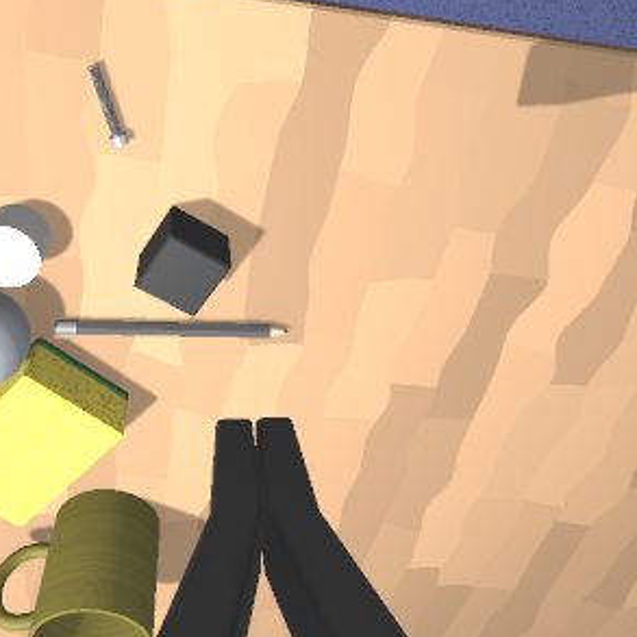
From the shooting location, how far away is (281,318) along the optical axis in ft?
1.205

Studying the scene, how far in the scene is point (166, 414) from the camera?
397 millimetres

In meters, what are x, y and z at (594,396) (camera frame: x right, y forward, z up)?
(0.176, 0.448, -0.047)

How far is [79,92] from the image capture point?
265 millimetres

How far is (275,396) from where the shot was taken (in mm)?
404

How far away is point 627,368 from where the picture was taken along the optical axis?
43.7cm

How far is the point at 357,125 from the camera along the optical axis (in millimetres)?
304

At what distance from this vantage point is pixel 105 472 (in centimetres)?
42.1

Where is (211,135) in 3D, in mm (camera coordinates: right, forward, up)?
(-55, 292, 95)

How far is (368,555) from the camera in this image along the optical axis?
20.38 inches

